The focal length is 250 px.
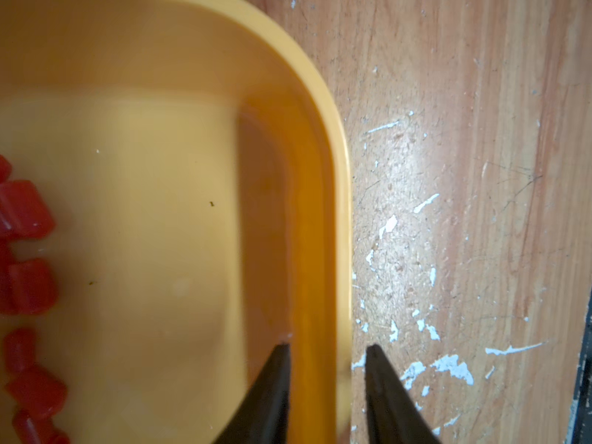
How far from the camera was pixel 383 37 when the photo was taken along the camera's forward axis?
13.0cm

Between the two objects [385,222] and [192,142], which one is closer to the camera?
[192,142]

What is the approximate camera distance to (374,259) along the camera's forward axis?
147 mm

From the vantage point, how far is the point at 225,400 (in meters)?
0.14

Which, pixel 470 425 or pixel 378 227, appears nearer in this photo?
pixel 378 227

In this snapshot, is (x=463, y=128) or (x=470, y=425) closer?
(x=463, y=128)

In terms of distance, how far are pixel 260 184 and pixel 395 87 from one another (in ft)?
0.30

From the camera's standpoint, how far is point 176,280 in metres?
0.13

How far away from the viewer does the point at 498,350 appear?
16.5cm

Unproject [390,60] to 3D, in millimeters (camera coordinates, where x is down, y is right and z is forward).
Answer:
(-85, 54, 132)

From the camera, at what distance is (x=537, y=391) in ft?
0.57

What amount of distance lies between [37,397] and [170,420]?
0.06 metres

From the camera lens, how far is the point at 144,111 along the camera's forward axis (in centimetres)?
11.9

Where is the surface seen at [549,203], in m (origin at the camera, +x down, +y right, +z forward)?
(-0.012, 0.176, 0.154)

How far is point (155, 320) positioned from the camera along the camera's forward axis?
133 mm

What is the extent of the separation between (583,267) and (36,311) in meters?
0.33

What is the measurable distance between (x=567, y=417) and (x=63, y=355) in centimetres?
34.3
